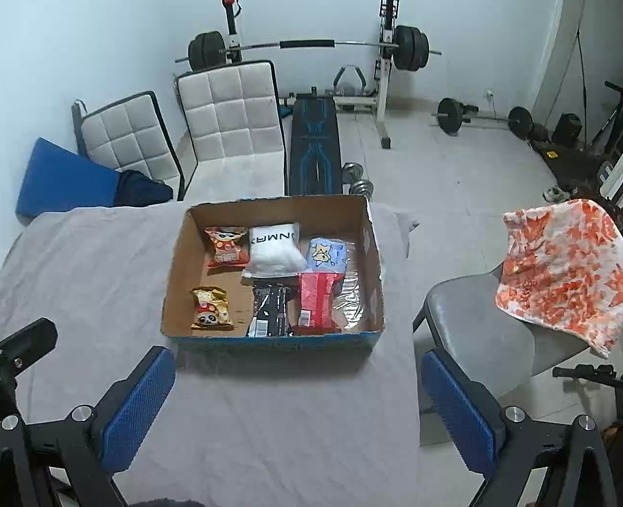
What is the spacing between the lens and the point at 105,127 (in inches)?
36.74

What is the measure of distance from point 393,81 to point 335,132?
0.830 meters

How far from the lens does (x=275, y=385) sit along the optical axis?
0.451 m

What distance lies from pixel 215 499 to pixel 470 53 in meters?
2.707

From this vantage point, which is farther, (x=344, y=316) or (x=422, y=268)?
(x=422, y=268)

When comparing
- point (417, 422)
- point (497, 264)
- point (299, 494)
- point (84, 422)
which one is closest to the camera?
point (84, 422)

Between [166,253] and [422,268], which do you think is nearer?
[166,253]

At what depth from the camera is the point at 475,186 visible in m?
1.695

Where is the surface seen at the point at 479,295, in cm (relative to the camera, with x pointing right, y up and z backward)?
(53.6, -12.9, -83.6)

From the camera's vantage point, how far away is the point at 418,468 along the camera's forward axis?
14.30 inches

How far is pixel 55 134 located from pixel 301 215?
1.073 m

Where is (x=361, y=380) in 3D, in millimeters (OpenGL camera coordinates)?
(83, -206, -453)

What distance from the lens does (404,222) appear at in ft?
2.124

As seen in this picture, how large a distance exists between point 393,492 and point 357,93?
2.340 m

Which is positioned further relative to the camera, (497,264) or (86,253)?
(497,264)

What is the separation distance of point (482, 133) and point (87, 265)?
2.652 meters

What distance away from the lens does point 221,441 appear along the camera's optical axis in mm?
395

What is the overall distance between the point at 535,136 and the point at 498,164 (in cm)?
74.0

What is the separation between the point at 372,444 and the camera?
1.286ft

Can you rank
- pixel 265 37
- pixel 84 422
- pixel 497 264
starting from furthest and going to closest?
1. pixel 265 37
2. pixel 497 264
3. pixel 84 422

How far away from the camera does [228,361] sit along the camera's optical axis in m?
0.472

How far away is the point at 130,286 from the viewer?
55.4 cm

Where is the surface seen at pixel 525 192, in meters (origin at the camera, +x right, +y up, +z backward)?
(1.516, 0.440, -1.680)
